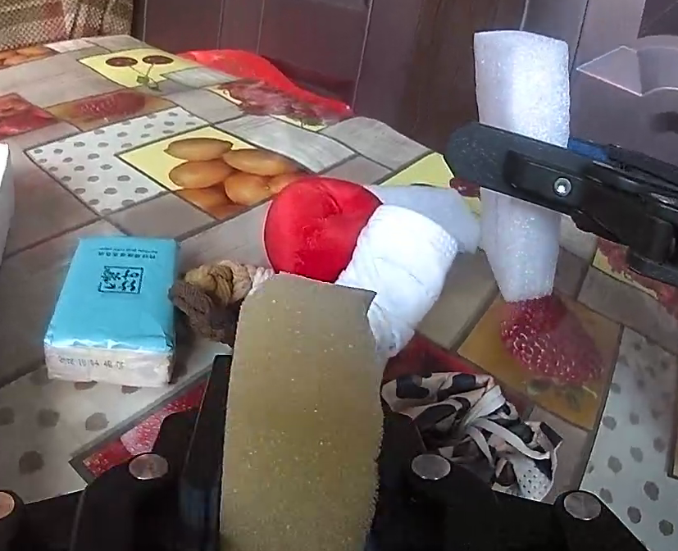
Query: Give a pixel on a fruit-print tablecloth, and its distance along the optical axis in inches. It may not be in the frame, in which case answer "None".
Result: (161,143), 14.8 inches
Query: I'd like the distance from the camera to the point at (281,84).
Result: 31.9 inches
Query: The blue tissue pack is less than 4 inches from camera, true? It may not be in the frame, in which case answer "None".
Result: no
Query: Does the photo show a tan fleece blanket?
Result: no
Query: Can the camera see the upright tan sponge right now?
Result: yes
